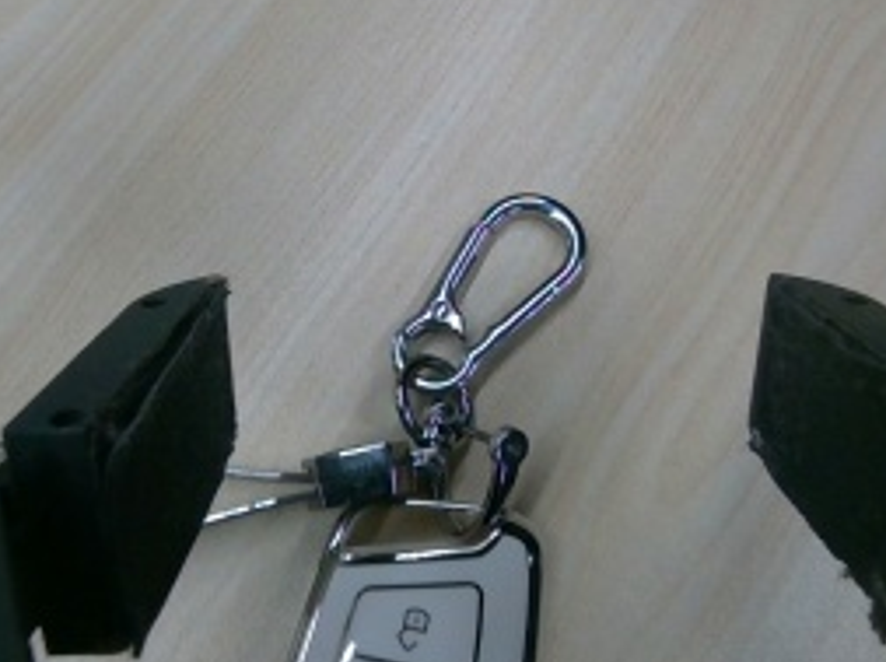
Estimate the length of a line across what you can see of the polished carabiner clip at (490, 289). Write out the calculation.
Real span ≈ 4.7 cm
Opposite edges: (401, 385), (566, 209)
Span in pixels = √((566 - 401)² + (385 - 209)²) = 241 px
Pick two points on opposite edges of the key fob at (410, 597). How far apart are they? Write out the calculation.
Real span ≈ 3.6 cm
Opposite edges: (313, 597), (537, 597)
Span in pixels = 537 - 313 = 224 px
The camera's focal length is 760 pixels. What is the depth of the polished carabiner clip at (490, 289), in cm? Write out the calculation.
Distance from the camera = focal length · real span / span in pixels = 760 · 4.7 / 241 = 14.8 cm
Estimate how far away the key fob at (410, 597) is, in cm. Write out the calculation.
Distance from the camera = focal length · real span / span in pixels = 760 · 3.6 / 224 = 12.2 cm
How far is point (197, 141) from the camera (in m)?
0.160
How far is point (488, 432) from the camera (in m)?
0.138
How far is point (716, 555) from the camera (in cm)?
13.3
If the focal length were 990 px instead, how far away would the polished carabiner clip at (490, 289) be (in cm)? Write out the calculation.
Distance from the camera = focal length · real span / span in pixels = 990 · 4.7 / 241 = 19.3 cm
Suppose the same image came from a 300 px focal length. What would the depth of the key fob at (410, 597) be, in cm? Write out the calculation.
Distance from the camera = focal length · real span / span in pixels = 300 · 3.6 / 224 = 4.8 cm
